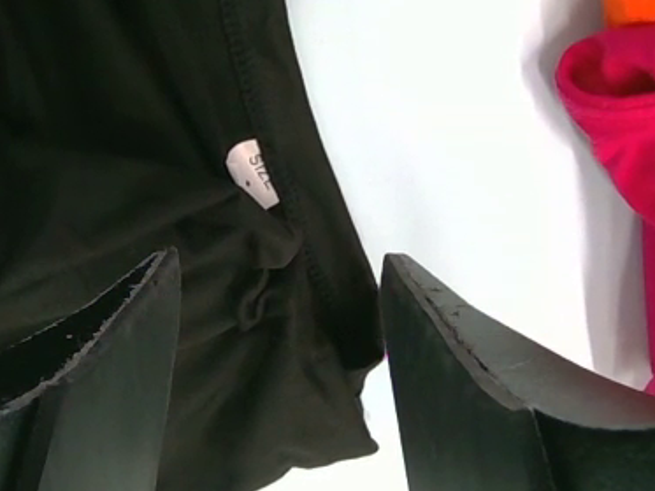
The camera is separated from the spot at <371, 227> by 10.0 inches.
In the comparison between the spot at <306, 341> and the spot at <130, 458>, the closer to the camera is the spot at <130, 458>.
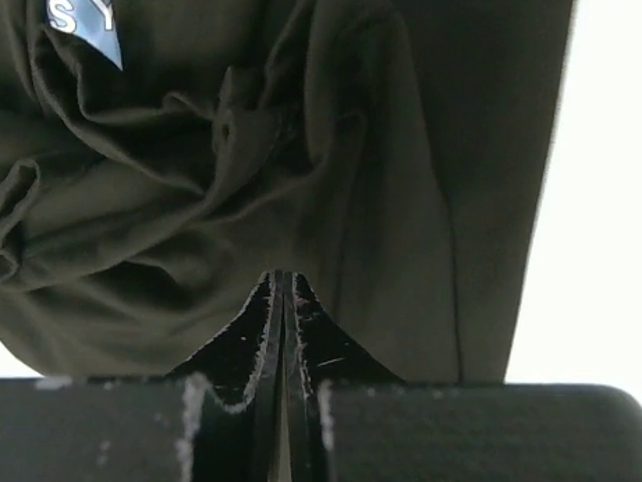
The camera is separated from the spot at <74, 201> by 7.0 inches.
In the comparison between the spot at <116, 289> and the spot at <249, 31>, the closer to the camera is the spot at <249, 31>.
